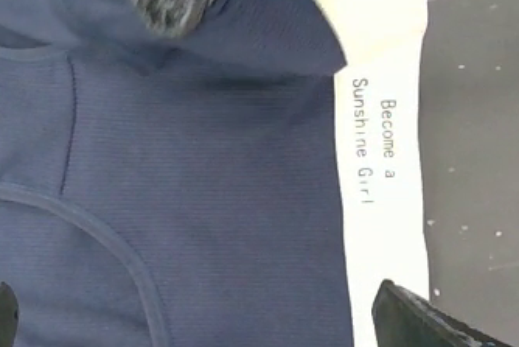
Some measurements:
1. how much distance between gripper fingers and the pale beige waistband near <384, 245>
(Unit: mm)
About 143 mm straight-line.
